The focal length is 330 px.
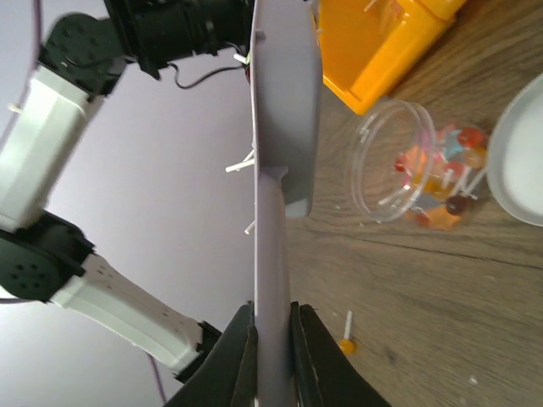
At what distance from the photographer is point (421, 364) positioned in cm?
23.7

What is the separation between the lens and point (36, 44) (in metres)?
0.727

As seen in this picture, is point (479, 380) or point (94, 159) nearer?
point (479, 380)

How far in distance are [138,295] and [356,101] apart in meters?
0.371

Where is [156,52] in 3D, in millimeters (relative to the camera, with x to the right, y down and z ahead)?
(-114, -153, 332)

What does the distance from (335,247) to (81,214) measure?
614mm

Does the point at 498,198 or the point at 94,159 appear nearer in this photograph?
the point at 498,198

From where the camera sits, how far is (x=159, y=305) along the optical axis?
1.530 feet

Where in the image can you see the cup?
(392, 175)

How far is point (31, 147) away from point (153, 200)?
17.80 inches

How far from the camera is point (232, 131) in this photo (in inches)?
33.22

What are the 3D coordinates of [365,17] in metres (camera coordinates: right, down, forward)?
(0.111, -0.216, 0.380)

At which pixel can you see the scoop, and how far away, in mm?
[285,111], 109 mm

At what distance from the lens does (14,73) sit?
71.3 cm

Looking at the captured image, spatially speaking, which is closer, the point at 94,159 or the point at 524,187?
the point at 524,187

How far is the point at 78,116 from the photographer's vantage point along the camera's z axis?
33.9 centimetres

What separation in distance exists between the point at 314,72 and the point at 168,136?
2.486ft

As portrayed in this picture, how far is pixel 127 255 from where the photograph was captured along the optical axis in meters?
0.771

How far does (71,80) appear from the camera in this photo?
321 millimetres

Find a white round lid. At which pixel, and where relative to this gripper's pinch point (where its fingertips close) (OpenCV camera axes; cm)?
(522, 161), offset (14.3, -5.8, 9.2)
